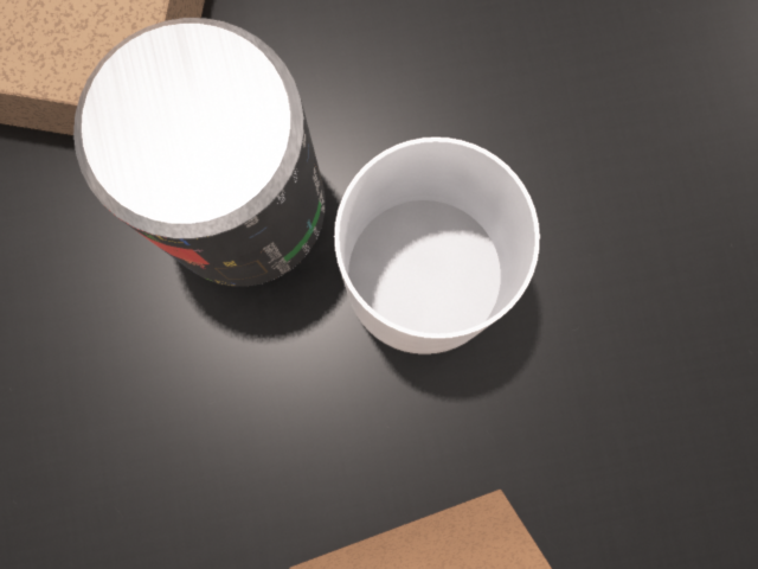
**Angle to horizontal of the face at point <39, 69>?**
About 0°

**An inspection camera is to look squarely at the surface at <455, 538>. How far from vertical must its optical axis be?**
About 73°

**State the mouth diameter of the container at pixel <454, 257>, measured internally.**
About 6.8 centimeters

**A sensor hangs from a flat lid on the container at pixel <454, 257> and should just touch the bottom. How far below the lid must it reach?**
About 8.1 centimeters

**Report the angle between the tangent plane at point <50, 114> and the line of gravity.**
About 0°

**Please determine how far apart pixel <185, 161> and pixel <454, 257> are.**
About 14.3 centimeters

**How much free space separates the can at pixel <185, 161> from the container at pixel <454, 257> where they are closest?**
About 1.5 centimeters

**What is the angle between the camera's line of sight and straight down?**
About 9°

